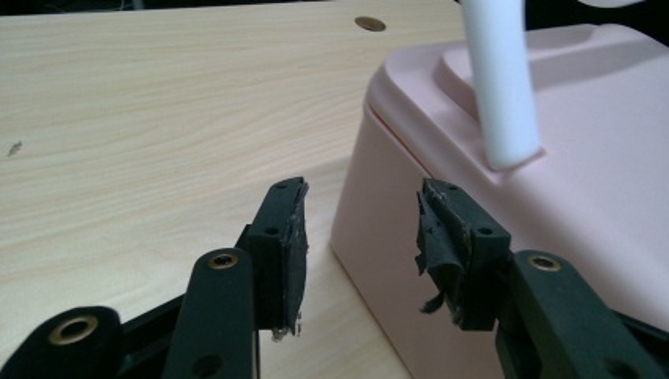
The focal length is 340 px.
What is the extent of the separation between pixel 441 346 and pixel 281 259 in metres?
0.13

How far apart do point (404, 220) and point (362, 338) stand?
0.10 meters

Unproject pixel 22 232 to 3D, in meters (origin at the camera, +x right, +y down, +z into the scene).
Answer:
(-0.198, 0.028, 0.217)

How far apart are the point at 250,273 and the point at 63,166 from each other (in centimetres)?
26.8

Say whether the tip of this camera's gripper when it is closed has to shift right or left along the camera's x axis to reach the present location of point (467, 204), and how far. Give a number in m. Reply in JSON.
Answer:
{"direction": "right", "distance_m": 0.024}

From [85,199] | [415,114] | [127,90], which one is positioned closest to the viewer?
[415,114]

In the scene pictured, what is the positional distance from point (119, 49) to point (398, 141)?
14.13 inches

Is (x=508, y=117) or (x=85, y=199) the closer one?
(x=508, y=117)

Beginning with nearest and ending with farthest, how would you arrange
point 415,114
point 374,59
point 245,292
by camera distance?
point 245,292 < point 415,114 < point 374,59

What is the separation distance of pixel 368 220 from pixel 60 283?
186 millimetres

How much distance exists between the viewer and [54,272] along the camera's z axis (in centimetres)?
20.5

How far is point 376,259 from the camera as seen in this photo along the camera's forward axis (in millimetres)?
194

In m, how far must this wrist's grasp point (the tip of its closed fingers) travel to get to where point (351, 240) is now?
0.11

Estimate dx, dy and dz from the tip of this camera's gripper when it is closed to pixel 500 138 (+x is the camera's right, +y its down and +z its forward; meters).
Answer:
(0.046, -0.024, 0.002)

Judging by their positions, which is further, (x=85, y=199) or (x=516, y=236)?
(x=85, y=199)

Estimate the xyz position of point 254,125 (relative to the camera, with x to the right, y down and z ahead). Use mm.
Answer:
(-74, -60, 324)

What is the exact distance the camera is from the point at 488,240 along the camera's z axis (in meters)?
0.07

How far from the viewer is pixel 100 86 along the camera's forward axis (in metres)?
0.32

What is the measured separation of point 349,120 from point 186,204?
0.597 ft

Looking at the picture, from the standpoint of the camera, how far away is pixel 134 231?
0.23 metres

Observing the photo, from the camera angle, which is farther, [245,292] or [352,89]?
[352,89]

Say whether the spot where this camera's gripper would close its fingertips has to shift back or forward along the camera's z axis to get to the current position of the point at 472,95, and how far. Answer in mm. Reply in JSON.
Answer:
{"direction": "forward", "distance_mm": 23}

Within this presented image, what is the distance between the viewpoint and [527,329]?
0.06m

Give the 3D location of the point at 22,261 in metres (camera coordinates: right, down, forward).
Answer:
(-0.188, 0.044, 0.206)

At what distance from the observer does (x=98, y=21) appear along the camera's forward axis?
0.39 metres

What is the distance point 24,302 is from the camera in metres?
0.19

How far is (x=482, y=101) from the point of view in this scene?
0.379 feet
